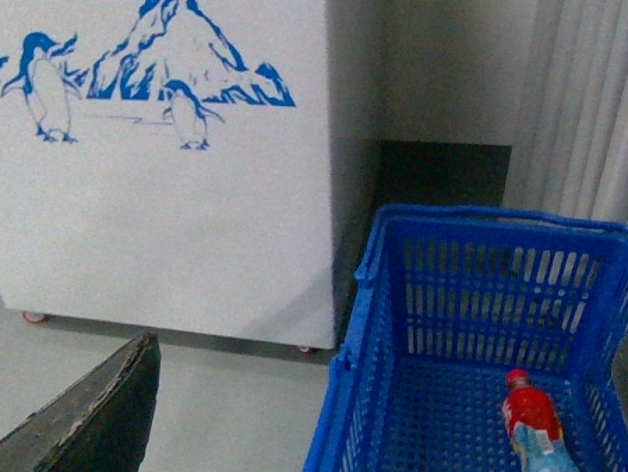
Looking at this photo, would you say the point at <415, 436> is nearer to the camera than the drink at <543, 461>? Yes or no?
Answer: no
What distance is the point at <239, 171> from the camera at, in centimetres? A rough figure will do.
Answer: 66 centimetres
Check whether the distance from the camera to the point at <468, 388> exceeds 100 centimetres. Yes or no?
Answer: no
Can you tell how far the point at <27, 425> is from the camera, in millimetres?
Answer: 77 millimetres
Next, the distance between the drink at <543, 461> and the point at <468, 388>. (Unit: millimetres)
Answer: 169 millimetres
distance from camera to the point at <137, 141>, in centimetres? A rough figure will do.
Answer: 65 centimetres
